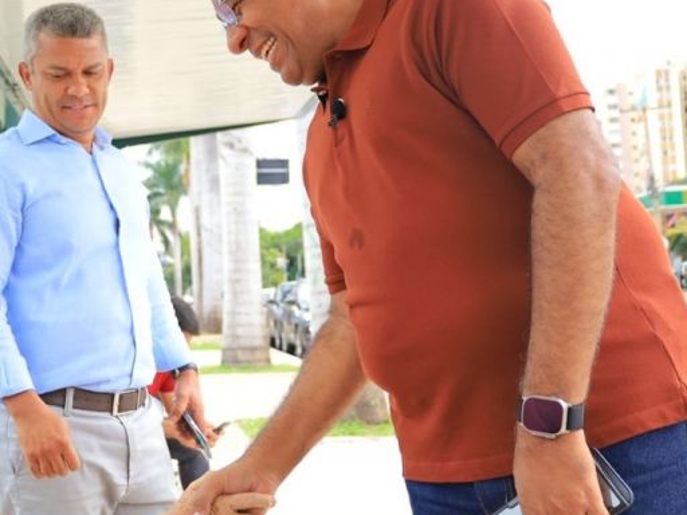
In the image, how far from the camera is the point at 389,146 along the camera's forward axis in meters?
2.14

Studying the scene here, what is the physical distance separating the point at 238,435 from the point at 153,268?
25.0 feet

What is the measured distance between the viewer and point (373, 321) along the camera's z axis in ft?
7.35

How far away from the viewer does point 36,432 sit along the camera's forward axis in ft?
11.0

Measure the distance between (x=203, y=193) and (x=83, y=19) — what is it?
20.2m

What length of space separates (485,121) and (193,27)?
522 centimetres

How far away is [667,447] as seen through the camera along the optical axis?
2.02m

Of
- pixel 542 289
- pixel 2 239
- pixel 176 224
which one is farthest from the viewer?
pixel 176 224

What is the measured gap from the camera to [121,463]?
358 centimetres

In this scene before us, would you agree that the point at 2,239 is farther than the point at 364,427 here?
No

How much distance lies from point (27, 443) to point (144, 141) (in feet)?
26.8

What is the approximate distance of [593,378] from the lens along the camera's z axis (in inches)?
79.7

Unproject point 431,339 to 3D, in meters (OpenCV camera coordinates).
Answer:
(0.15, 0.14, 2.13)

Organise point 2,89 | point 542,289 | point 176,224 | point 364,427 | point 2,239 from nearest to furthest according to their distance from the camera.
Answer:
point 542,289 → point 2,239 → point 2,89 → point 364,427 → point 176,224

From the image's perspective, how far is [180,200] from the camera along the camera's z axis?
190 ft

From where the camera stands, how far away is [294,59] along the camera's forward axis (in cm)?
244

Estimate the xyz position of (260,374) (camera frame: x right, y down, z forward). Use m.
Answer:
(-1.31, 1.84, 18.97)

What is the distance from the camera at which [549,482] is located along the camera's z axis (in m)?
1.91

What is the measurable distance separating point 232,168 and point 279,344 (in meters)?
10.6

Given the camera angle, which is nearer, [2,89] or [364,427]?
[2,89]

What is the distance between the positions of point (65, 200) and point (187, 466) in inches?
132

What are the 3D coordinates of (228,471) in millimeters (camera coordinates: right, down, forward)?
(-242, 448, 2530)

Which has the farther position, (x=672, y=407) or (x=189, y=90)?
(x=189, y=90)
